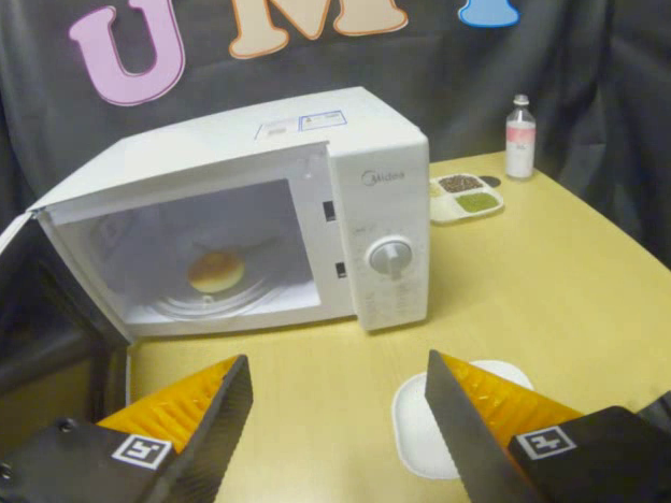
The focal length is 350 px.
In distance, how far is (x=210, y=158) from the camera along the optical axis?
29.0 cm

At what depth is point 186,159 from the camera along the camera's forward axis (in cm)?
30.2

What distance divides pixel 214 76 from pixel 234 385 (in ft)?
2.212

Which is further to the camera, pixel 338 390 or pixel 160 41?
pixel 160 41

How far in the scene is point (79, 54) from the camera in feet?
1.587

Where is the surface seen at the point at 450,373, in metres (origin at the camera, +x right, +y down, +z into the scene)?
(0.044, 0.055, 0.121)

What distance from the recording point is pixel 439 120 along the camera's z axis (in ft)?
2.299

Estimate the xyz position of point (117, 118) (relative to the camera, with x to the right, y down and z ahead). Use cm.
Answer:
(-50.2, -33.1, 61.4)

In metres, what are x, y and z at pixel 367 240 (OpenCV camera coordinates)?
(0.029, -0.012, 0.317)

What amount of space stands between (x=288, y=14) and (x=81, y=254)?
1.938 feet

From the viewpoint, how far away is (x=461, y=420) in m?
0.099

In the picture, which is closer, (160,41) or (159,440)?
(159,440)

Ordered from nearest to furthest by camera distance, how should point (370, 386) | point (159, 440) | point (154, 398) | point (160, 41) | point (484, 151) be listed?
point (159, 440) < point (154, 398) < point (370, 386) < point (160, 41) < point (484, 151)

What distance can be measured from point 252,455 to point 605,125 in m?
1.139

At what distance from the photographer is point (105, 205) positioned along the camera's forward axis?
29.7 cm

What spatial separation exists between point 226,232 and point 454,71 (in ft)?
1.997

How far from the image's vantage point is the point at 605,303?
35.7 cm

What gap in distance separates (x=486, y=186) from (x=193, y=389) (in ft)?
2.190

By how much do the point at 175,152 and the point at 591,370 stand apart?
0.556 meters

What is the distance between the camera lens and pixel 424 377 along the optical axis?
34.8 cm

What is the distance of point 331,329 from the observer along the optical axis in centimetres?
43.5

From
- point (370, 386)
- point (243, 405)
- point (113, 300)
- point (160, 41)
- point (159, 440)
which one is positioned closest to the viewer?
point (159, 440)

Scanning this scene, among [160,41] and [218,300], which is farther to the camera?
[160,41]
